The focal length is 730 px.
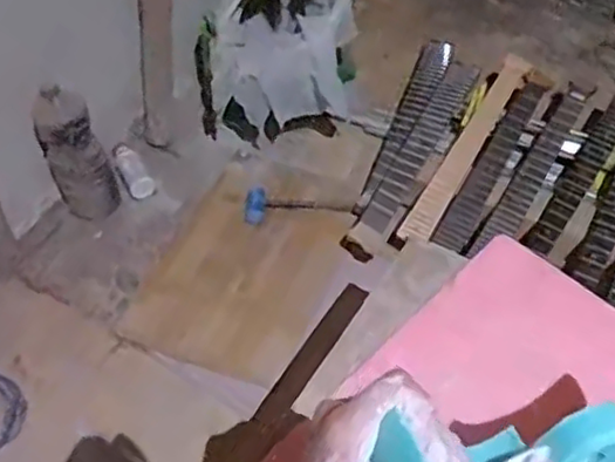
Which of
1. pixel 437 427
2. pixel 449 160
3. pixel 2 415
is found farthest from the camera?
pixel 449 160

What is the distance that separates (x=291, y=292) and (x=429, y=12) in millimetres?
912

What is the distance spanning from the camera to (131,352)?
1278 mm

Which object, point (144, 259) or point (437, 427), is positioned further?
point (144, 259)

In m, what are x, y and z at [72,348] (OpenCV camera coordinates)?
(-0.408, 0.204, 1.284)

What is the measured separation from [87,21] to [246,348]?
0.611 metres

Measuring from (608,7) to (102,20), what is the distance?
47.34 inches

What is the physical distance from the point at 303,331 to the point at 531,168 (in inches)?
21.28

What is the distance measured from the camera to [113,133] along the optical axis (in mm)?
1496

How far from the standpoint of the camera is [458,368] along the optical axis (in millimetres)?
791

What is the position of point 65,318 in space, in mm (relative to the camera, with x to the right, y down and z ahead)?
(-428, 154, 1309)

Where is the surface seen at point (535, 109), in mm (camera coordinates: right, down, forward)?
(459, -244, 1455)

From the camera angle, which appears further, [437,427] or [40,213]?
[40,213]

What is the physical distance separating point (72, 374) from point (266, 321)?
340 millimetres

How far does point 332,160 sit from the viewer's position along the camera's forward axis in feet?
4.885

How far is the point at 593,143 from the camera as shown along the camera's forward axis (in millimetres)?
1412

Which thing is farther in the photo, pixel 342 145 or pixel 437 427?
pixel 342 145

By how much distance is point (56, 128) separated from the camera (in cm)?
129.4

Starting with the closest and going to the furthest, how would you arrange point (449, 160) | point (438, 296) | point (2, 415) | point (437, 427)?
1. point (437, 427)
2. point (438, 296)
3. point (2, 415)
4. point (449, 160)

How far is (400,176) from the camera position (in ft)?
4.561

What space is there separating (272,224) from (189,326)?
0.850 feet

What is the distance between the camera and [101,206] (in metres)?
1.513

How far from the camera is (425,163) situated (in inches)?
55.00
